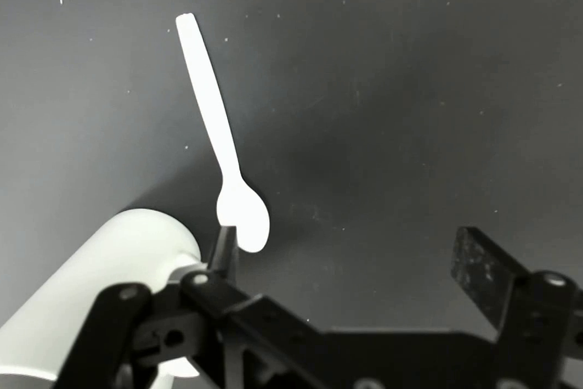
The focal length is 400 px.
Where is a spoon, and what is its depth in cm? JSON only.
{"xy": [213, 117], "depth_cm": 22.8}
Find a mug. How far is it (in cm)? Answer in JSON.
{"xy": [106, 264], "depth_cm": 19.7}
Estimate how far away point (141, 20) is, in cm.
20.8
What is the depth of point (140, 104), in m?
0.228
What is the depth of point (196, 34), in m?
0.208
